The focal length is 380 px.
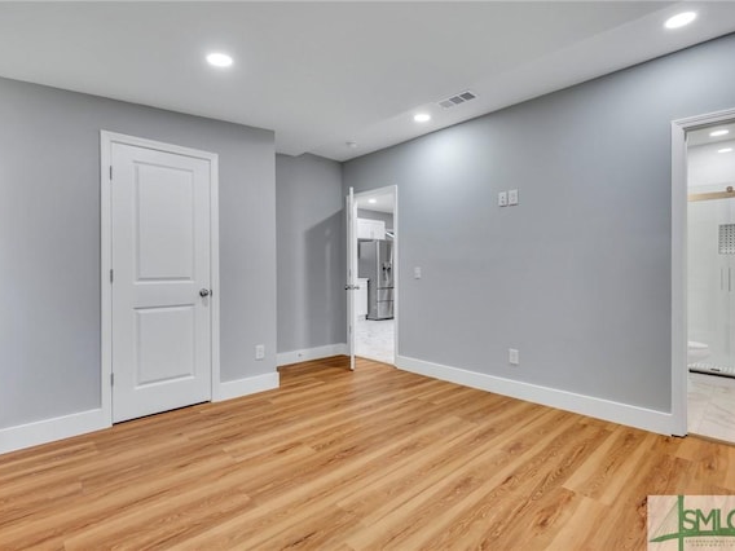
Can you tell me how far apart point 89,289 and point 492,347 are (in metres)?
3.36

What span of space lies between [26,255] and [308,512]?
2500mm

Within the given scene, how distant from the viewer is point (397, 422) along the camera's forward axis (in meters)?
2.91

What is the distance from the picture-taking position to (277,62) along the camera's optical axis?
7.89 feet

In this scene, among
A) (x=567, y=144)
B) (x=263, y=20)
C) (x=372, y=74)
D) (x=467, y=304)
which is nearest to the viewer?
(x=263, y=20)

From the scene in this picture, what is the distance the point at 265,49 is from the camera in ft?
7.39

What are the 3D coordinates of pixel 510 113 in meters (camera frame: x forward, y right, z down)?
(3.48, 1.30, -1.47)

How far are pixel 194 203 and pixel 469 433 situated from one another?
112 inches

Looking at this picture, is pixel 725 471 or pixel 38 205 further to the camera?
pixel 38 205

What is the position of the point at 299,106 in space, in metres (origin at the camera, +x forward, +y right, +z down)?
(3.11, -0.55, -1.37)

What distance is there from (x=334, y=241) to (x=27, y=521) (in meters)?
3.95

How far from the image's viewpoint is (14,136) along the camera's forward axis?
8.33ft

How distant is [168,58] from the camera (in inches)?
92.5

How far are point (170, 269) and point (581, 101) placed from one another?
3.58 m

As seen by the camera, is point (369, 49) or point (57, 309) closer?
point (369, 49)

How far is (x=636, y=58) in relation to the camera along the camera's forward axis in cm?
267

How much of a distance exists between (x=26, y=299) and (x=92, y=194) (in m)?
0.84

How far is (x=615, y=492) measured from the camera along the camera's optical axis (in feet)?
6.46

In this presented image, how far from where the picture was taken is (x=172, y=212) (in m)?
3.16

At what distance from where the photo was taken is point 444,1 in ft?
6.05

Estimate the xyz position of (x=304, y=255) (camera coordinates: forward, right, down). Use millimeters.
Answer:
(4903, -805, -256)

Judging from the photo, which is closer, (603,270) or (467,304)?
(603,270)

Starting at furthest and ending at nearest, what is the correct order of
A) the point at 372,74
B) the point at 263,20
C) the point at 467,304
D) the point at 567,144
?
the point at 467,304
the point at 567,144
the point at 372,74
the point at 263,20
